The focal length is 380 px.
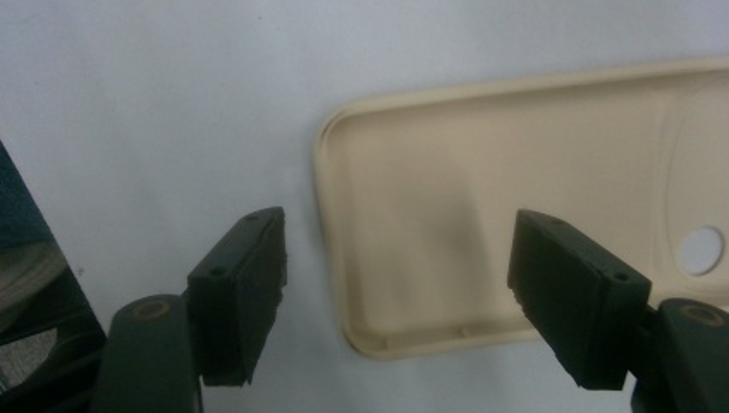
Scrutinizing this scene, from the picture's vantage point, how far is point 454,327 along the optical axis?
134mm

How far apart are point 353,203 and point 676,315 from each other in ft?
0.283

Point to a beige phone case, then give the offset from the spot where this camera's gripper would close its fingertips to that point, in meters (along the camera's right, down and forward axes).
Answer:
[482,207], offset (0.031, -0.006, 0.014)

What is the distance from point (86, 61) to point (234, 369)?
0.349ft

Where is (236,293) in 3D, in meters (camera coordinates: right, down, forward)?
(-0.022, 0.015, 0.066)

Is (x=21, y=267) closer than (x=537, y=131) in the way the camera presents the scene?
No

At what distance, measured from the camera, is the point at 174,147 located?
0.392ft

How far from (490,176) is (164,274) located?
0.116 meters

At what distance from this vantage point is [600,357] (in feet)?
0.225

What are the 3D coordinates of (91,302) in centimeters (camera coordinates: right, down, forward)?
(-9.2, 3.2, 12.6)

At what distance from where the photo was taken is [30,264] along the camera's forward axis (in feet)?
0.766

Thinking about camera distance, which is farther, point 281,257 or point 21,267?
point 21,267

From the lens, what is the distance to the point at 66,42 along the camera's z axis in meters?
0.112

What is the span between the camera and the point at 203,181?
0.400ft

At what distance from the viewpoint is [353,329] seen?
0.433 ft

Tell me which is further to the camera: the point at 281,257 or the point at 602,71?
the point at 602,71

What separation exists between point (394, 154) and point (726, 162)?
0.112 m

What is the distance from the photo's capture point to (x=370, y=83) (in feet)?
0.387
